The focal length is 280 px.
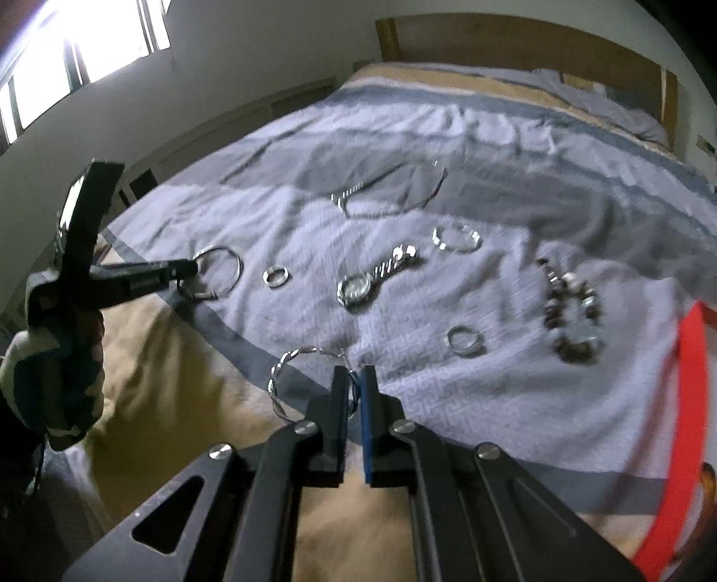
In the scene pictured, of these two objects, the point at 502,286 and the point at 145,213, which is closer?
the point at 502,286

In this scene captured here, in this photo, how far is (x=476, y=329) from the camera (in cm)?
15.0

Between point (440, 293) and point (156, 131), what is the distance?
1.357 meters

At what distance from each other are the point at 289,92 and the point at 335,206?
1604mm

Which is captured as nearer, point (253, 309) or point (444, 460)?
point (444, 460)

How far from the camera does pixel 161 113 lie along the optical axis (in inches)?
30.70

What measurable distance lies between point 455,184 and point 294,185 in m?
0.199

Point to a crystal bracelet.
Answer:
[456, 237]

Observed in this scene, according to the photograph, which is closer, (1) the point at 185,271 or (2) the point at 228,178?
(1) the point at 185,271

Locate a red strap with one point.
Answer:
[685, 403]

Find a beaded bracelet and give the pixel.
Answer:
(569,313)

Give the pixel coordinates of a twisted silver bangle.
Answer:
(278, 376)

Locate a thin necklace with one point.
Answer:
(390,192)

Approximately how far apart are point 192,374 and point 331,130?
53.5cm

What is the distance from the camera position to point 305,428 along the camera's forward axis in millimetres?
77

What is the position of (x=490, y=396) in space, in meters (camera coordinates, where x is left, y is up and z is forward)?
(-0.069, -0.048, 0.121)

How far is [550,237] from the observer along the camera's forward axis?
0.187 m

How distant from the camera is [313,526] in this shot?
94 mm

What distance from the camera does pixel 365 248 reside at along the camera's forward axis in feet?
0.713

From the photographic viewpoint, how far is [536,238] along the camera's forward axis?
0.190 m

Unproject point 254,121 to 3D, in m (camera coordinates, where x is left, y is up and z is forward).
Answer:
(0.554, 1.000, 1.216)

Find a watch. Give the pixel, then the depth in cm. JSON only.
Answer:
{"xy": [358, 286], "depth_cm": 19.1}

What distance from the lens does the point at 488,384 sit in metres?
0.126
